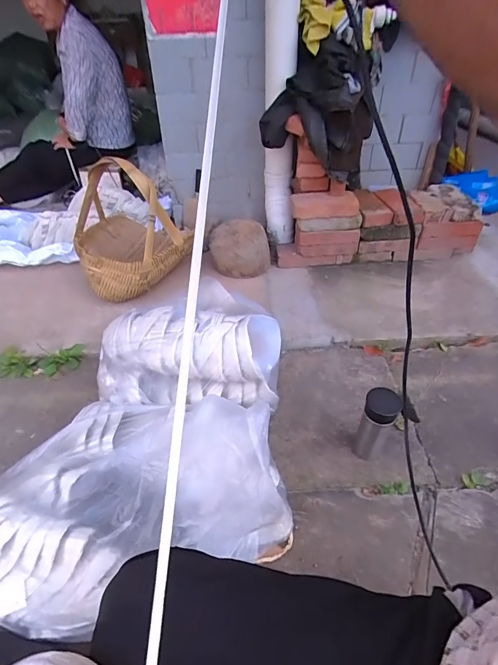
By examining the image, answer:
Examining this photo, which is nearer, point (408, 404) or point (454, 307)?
point (408, 404)

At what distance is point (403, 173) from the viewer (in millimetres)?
1758

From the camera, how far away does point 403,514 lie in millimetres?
841

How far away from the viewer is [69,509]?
0.676 m

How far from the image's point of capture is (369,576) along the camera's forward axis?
0.765 m

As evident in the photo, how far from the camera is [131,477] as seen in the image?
710 millimetres

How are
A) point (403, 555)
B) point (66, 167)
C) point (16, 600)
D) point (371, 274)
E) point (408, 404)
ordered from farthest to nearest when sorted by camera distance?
point (66, 167), point (371, 274), point (408, 404), point (403, 555), point (16, 600)

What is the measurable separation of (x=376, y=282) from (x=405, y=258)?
0.223 meters

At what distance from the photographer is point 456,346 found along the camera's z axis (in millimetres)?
1249

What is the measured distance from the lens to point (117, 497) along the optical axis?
68.9 cm

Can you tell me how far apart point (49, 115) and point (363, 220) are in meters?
1.921

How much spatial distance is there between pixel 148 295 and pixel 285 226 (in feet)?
2.136

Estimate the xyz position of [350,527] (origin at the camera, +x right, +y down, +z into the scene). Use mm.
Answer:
(220, 424, 829)

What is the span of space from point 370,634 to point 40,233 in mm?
1778

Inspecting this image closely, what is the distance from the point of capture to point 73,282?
1441 mm

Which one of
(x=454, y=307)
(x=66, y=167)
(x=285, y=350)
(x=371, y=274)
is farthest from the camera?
(x=66, y=167)

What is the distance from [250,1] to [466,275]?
4.014ft

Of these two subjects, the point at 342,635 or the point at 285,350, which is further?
the point at 285,350

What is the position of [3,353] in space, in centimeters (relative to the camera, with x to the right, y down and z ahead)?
(-77.8, 6.5, 120.6)

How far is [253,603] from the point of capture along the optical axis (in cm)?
37.8

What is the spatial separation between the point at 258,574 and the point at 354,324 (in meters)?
1.008

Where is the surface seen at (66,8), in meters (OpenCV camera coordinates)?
(-0.733, -1.304, 1.529)
